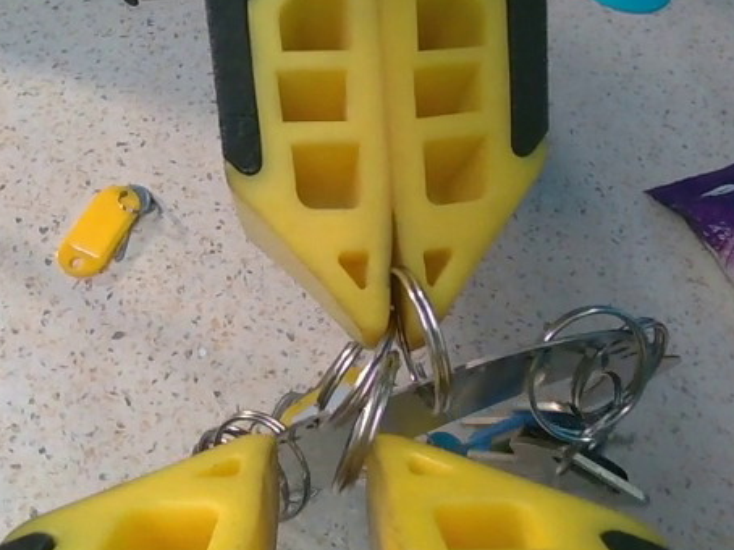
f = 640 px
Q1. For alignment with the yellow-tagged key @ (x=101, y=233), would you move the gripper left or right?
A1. Left

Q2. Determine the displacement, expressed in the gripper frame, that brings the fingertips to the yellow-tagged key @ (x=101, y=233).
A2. Left by 9.7 centimetres, down by 5.4 centimetres, forward by 18.4 centimetres

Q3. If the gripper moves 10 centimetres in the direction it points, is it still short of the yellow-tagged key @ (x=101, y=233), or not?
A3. Yes

